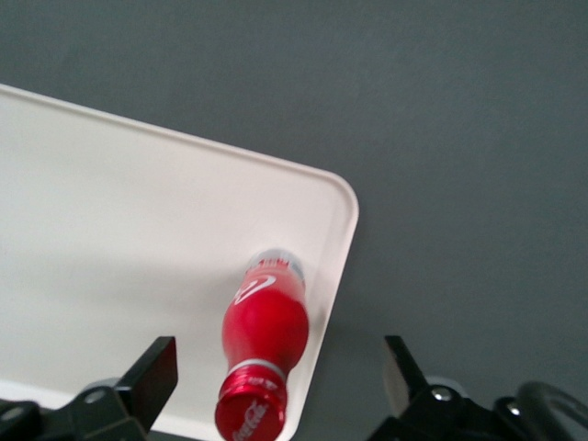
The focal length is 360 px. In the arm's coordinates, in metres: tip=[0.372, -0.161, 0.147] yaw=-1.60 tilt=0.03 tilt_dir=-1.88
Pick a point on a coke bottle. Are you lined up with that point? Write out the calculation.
Coke bottle: pixel (268, 357)
Spot straight below the gripper: (275, 342)
Offset right in the picture ≈ -0.003 m
Offset up in the picture ≈ -0.002 m
Picture right, in the arm's axes = (cos(yaw), sin(yaw)) = (cos(-1.60), sin(-1.60)) = (-0.029, -1.000)
Picture up, in the arm's axes = (-sin(yaw), cos(yaw)) = (1.000, -0.029)
Move = offset right × picture right + offset up × picture up = -0.003 × (-0.029, -1.000) + (-0.002) × (1.000, -0.029) = (-0.002, 0.003) m
New position = tip + move = (0.372, -0.161) + (-0.002, 0.003) = (0.370, -0.158) m
Distance to move = √((-0.002)² + 0.003²) = 0.004 m
Lined up (within 0.02 m)? 0.004 < 0.02, so yes
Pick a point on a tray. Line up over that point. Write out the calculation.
Tray: pixel (107, 264)
Spot straight below the gripper: (275, 342)
Offset right in the picture ≈ -0.142 m
Offset up in the picture ≈ 0.005 m
Picture right, in the arm's axes = (cos(yaw), sin(yaw)) = (cos(-1.60), sin(-1.60)) = (-0.029, -1.000)
Picture up, in the arm's axes = (-sin(yaw), cos(yaw)) = (1.000, -0.029)
Move = offset right × picture right + offset up × picture up = -0.142 × (-0.029, -1.000) + 0.005 × (1.000, -0.029) = (0.009, 0.142) m
New position = tip + move = (0.372, -0.161) + (0.009, 0.142) = (0.381, -0.019) m
Distance to move = √(0.009² + 0.142²) = 0.142 m
Lined up to begin with (within 0.02 m)? 0.142 ≥ 0.02, so no
